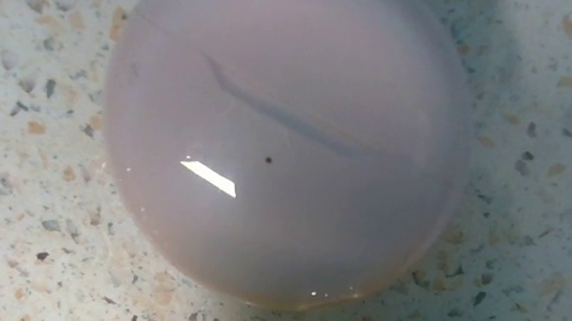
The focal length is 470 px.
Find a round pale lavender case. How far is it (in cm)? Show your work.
Position in the image: (288, 100)
Edge pixels: (106, 123), (464, 123)
Span in the image = 464 − 106 = 358 px
Physical span ≈ 4.5 cm
Distance = focal length × physical span / span in the image = 470 × 4.5 / 358 = 5.9 cm
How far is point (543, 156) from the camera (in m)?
0.074
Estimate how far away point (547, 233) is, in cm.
7.8
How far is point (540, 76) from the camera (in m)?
0.070
